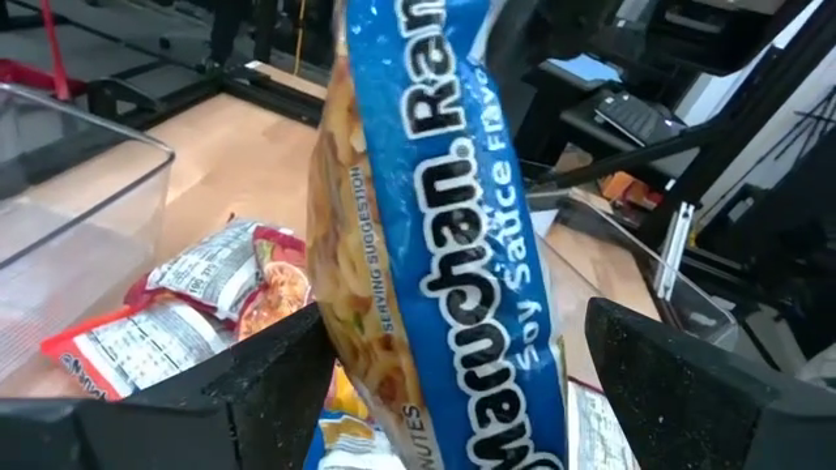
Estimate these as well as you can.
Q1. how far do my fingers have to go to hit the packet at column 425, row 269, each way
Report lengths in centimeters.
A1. 0.9 cm left, 2.7 cm up, 3.4 cm back

